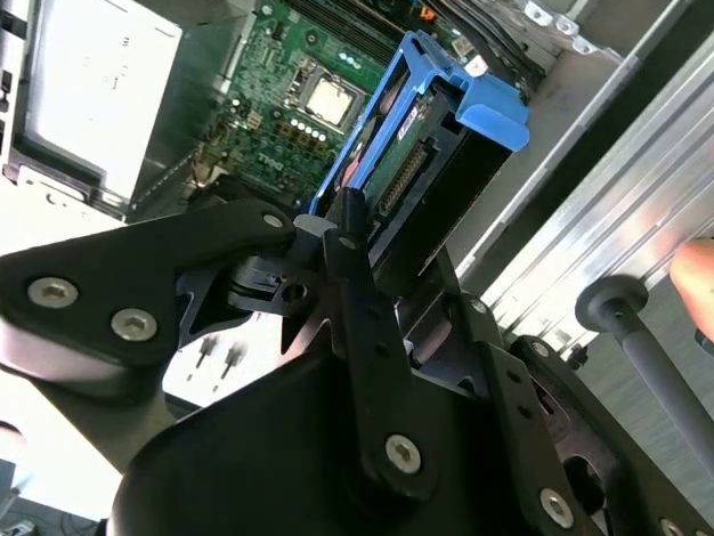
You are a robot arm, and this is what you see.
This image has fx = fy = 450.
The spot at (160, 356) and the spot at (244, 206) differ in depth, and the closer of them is the spot at (160, 356).
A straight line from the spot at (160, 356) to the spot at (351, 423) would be 1.2 inches long.
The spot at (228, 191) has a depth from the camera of 15.4 inches.
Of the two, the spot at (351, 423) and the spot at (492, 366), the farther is the spot at (492, 366).
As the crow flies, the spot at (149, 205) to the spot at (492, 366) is 13.3 inches.
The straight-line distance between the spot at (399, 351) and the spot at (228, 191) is 13.3 inches.
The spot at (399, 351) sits 3.4 inches from the camera.
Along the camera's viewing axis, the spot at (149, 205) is 14.2 inches out.
